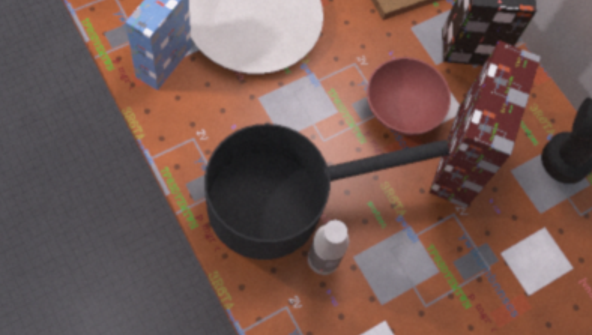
(1) Tell me whether the plate at pixel (254,14) is closer to the camera than the bottle at pixel (328,248).
Solution: no
(2) Say the depth of the box at pixel (160,33). Use centimeters. Just the number.
Solution: 111.9
(3) Of the spot at (395,286) and the spot at (50,278), which sits deeper in the scene?
Solution: spot at (50,278)
(4) Tell me the distance from the viewpoint to the spot at (304,239). Use centimeters. Just the number.
Solution: 113.2
(5) i need the depth for the spot at (208,3)
Use centimeters. Just the number.
Solution: 129.5
(6) Q: distance between the bottle at pixel (328,248) and the plate at pixel (254,14) in centimeters? Just the number.
Solution: 43.8
